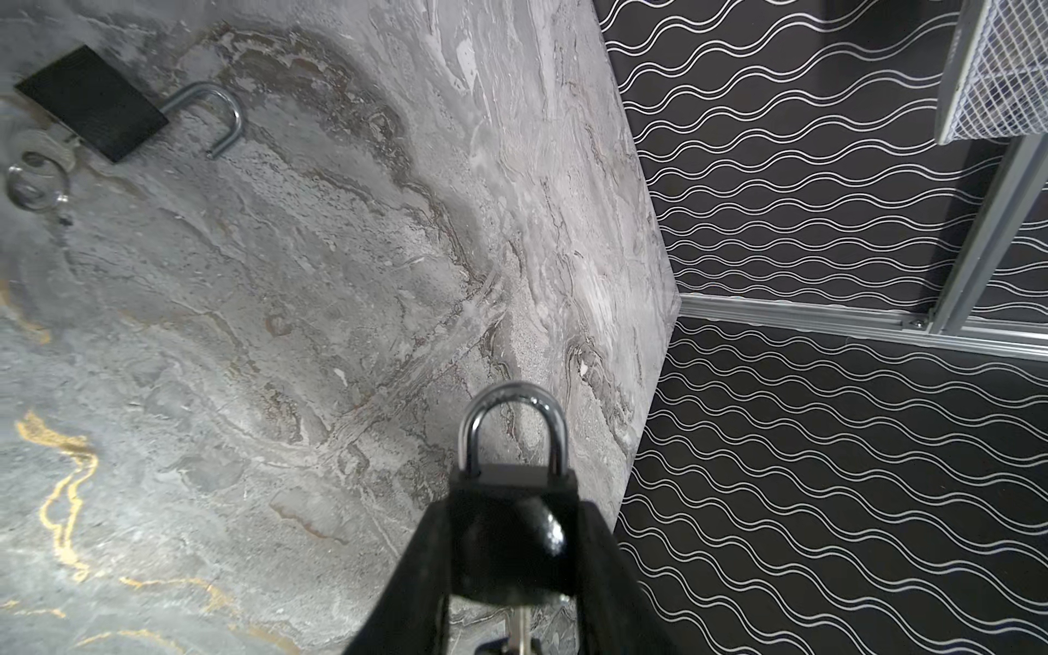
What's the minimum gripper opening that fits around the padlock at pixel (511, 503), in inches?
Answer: 1.1 in
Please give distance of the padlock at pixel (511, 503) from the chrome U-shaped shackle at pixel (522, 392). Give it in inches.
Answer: 0.9 in
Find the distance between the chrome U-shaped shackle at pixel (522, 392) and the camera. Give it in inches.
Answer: 3.6 in
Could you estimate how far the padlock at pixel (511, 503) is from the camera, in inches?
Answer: 3.2 in
